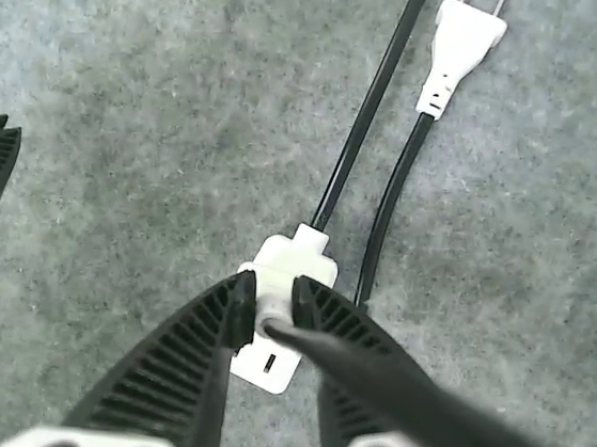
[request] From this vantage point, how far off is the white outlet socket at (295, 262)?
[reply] 16.6 centimetres
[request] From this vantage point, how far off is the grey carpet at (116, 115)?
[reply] 19.8 centimetres
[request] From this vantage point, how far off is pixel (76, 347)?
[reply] 19.5 centimetres
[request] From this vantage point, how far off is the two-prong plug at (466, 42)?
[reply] 16.9 centimetres
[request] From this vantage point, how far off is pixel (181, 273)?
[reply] 19.2 centimetres
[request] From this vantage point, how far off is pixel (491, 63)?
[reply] 18.3 centimetres
